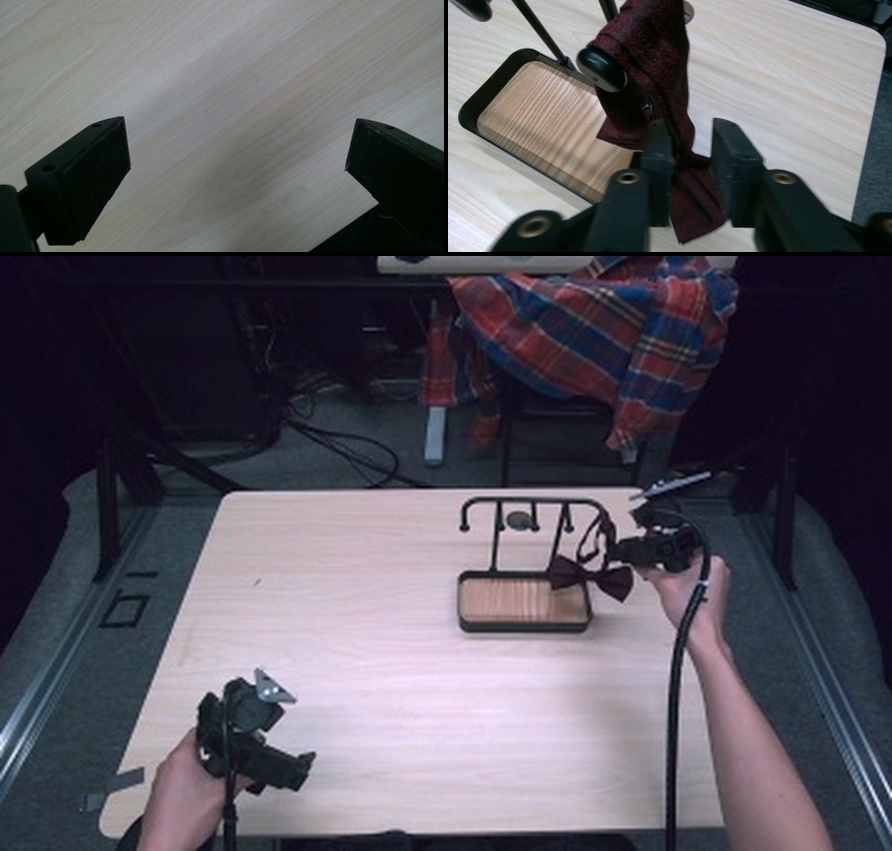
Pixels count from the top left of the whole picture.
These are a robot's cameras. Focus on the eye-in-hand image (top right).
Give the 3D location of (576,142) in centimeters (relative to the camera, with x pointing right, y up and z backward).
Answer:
(-9.1, -1.6, -24.5)

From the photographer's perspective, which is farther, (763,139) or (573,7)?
(573,7)

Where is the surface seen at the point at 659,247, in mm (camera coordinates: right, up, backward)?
(-9, -105, -217)

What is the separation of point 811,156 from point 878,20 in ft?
3.957

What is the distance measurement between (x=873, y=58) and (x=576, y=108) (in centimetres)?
34.3

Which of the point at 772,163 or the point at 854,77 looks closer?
the point at 772,163

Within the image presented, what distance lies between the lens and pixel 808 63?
289 millimetres

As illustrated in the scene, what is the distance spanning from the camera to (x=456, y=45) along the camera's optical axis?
11.81 inches

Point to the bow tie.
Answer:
(657, 72)

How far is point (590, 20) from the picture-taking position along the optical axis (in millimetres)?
314

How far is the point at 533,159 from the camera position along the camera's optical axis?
23.9 cm

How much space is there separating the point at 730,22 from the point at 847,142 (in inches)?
7.44

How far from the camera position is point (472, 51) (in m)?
0.297

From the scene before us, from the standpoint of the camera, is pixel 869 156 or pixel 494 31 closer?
pixel 494 31

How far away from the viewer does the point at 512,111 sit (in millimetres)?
257

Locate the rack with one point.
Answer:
(601, 69)

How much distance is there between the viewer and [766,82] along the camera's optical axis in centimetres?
27.9

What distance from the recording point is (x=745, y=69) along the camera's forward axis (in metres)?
0.285

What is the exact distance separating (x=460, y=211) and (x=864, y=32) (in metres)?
0.481
